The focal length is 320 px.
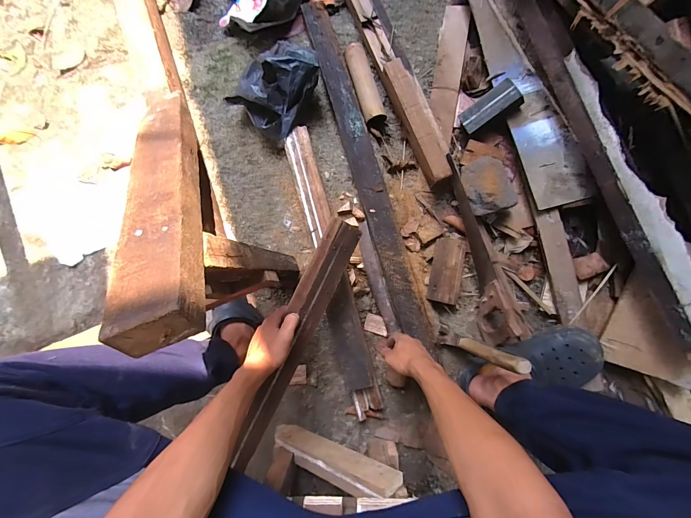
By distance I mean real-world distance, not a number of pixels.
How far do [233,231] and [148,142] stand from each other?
0.393 m

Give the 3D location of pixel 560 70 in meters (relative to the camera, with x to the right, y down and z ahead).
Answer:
(0.405, -0.354, 0.602)

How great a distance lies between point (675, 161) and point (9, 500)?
3.396ft

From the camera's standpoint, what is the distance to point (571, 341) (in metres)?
0.603

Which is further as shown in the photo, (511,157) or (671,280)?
(511,157)

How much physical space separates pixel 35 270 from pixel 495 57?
3.828 ft

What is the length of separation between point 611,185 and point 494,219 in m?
0.203

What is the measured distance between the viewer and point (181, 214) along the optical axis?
0.936 ft

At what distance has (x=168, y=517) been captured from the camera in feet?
0.952

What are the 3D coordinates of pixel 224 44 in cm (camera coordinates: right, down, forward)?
(-29.7, -52.7, 78.7)

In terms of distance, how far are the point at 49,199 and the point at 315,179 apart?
659 mm

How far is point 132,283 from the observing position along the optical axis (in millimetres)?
243

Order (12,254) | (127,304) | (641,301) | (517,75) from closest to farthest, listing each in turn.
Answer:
(127,304), (641,301), (517,75), (12,254)

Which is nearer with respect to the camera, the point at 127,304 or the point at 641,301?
the point at 127,304

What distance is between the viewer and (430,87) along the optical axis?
74.8 cm

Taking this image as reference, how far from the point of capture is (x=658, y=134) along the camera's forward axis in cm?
60.7

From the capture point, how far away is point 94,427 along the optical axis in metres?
0.329

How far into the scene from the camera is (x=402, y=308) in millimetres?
678

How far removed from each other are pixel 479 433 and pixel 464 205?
1.514ft

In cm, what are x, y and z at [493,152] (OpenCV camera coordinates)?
(31.3, -22.4, 67.4)

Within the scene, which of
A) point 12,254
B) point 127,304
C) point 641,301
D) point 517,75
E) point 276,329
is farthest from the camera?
point 12,254

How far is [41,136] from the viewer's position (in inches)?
31.18
